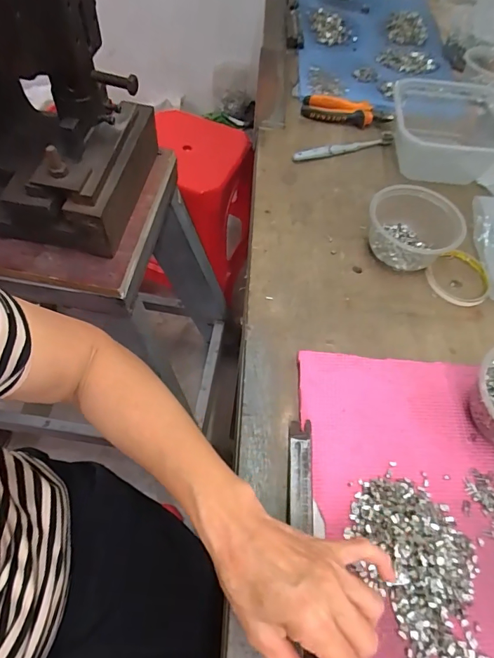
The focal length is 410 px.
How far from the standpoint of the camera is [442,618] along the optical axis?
319 millimetres

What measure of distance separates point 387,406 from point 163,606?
340mm

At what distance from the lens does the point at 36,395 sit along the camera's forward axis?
33.2 centimetres

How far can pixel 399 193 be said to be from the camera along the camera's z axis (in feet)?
1.704

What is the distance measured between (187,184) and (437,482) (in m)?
0.815

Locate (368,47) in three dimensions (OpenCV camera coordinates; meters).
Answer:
(0.244, -0.564, 0.815)

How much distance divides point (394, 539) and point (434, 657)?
81mm

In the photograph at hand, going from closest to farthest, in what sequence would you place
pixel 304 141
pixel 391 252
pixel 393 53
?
pixel 391 252 < pixel 304 141 < pixel 393 53

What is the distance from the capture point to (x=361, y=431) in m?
0.401

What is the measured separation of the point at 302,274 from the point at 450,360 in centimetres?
19.5

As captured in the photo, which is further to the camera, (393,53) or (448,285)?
(393,53)

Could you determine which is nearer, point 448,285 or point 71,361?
point 71,361

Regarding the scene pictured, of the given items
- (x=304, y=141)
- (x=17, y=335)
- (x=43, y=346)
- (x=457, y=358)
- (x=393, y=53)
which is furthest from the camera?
(x=393, y=53)

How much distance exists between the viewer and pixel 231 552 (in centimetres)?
28.3

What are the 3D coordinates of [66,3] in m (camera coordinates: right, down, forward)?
(-0.165, -0.298, 0.372)

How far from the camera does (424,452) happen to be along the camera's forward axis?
0.395 metres

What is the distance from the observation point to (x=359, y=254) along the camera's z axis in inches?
21.04

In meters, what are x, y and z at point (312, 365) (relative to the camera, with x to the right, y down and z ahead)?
(0.069, 0.039, 0.431)

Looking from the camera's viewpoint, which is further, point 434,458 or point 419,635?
point 434,458

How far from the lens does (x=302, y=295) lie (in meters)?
0.490

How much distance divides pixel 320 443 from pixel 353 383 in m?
0.076

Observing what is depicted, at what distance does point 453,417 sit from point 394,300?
154 millimetres

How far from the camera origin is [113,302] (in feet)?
1.794
